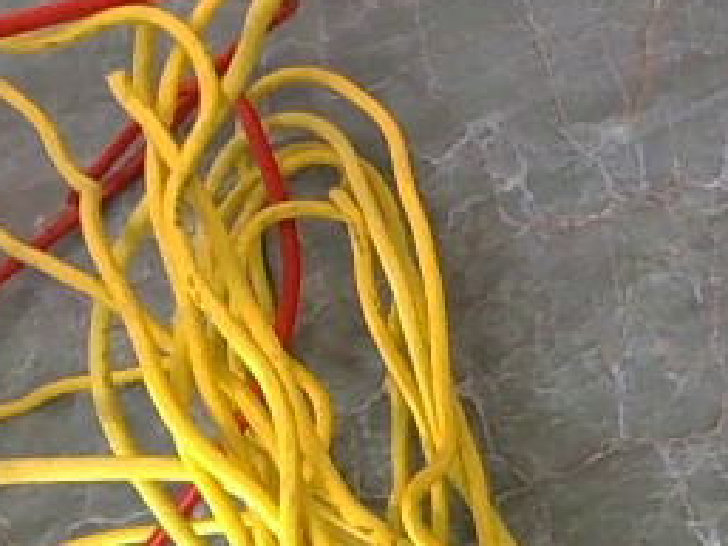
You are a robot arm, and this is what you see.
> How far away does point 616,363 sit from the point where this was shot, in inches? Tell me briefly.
Around 6.9 in.
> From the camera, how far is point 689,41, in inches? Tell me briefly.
7.2 in, roughly.
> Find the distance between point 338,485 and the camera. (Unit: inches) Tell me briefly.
Estimated at 5.8 in.
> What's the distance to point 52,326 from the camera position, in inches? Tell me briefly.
9.6 in.
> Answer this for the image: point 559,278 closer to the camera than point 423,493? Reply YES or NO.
NO.
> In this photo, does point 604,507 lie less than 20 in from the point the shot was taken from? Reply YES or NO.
YES.
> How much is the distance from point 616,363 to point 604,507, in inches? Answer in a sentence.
It's about 0.9 in.
